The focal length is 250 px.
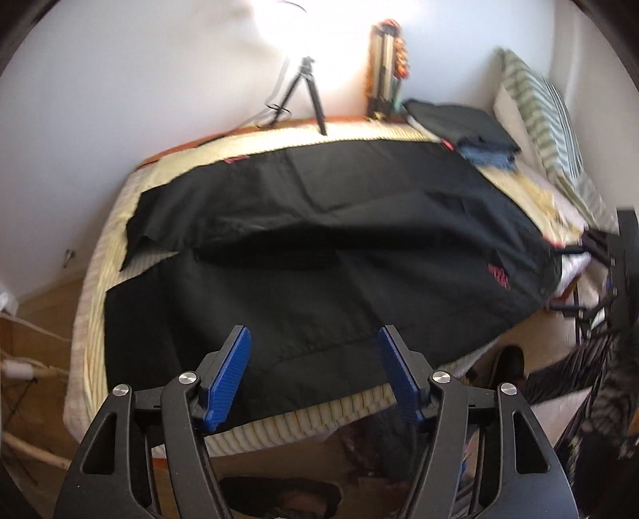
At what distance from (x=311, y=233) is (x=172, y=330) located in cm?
16.4

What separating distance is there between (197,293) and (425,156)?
46.3 cm

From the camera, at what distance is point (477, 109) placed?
493 mm

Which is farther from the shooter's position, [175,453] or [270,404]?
[270,404]

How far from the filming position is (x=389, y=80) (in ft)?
1.549

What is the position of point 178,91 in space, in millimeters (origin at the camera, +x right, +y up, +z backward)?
(-319, 413, -404)

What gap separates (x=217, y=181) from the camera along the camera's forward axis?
0.338 meters

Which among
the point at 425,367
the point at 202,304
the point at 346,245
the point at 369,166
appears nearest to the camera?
the point at 425,367

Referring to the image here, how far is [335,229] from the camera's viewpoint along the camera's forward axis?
0.238 m

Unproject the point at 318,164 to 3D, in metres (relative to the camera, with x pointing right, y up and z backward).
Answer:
(0.007, 0.165, -0.373)

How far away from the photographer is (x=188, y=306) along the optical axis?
8.23 inches

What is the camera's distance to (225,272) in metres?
0.234

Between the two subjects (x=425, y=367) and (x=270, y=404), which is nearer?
(x=425, y=367)

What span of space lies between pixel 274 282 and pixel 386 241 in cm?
11.8

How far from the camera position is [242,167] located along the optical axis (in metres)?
0.369

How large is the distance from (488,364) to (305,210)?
0.651 metres

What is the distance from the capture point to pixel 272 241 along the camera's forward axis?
9.55 inches

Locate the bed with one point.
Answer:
(120, 223)
